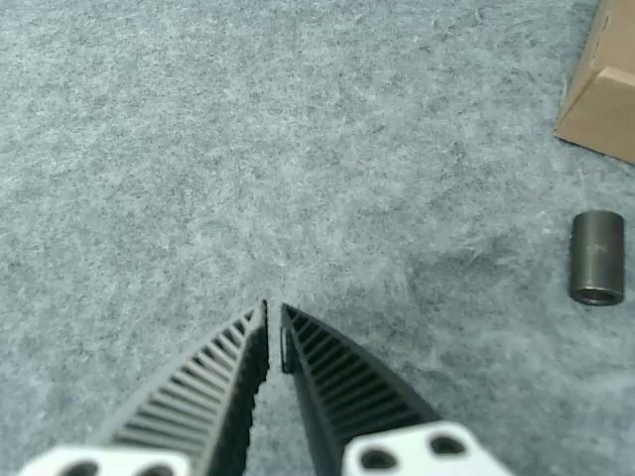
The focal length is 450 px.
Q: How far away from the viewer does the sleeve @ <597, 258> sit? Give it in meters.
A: 0.165m
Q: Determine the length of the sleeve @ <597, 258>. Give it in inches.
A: 1.4in
